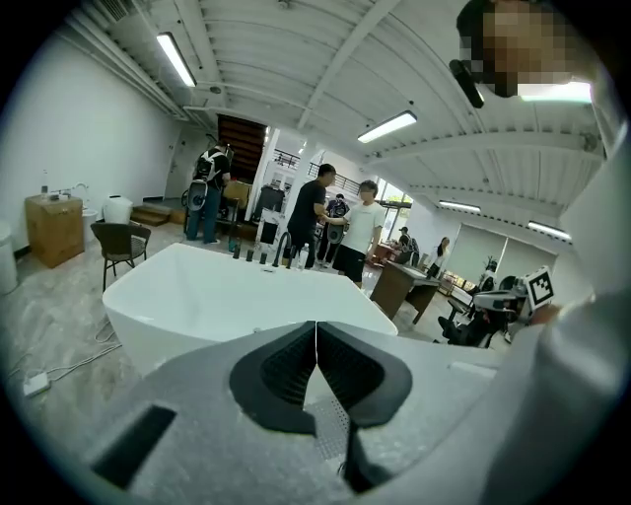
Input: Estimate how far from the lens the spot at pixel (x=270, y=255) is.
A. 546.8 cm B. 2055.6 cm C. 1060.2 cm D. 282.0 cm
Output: D
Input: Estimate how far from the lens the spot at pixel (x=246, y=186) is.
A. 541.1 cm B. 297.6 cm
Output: B
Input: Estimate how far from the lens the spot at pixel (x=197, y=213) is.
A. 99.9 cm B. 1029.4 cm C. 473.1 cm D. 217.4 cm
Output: D
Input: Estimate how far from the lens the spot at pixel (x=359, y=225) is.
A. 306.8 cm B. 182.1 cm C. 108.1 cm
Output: B
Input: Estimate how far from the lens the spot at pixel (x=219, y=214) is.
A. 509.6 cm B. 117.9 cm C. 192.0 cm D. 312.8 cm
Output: D
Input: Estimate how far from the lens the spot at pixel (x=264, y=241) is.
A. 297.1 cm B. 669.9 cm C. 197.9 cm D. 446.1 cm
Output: A
